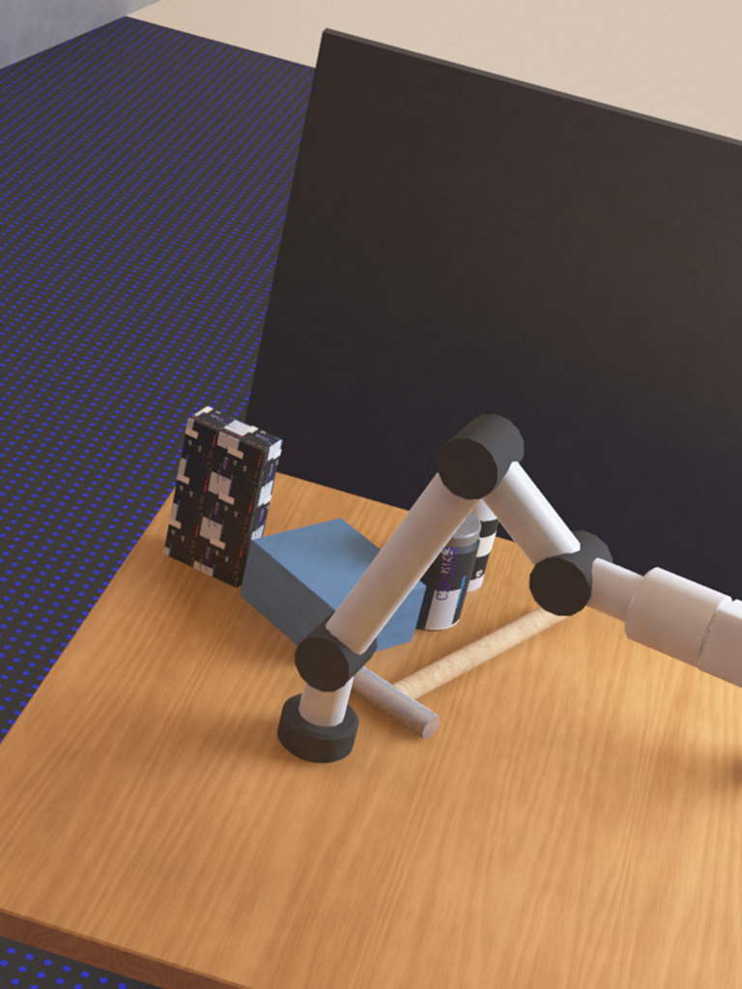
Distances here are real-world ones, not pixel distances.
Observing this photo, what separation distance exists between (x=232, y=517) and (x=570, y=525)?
2.289 ft

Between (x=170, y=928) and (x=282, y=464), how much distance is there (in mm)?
1144

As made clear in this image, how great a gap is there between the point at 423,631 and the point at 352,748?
0.26 metres

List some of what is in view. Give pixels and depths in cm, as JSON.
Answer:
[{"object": "hammer", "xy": [443, 672], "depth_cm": 217.5}]

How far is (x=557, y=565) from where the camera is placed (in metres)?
1.87

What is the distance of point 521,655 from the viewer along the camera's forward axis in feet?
7.46

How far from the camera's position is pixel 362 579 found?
1951 millimetres

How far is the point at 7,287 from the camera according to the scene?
4.93 meters

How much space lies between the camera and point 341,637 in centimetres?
197.4

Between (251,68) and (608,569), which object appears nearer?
(608,569)

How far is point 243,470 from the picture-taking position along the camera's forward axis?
7.257ft

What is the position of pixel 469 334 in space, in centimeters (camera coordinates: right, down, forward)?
(12.6, -20.6, 271.3)

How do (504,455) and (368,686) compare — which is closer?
(504,455)

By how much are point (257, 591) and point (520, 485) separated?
1.539ft

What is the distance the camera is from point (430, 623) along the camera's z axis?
2267 mm

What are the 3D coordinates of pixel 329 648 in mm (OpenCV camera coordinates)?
(-38, 144, 1973)

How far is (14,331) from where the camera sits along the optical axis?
473.9cm

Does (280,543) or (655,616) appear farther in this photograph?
(280,543)
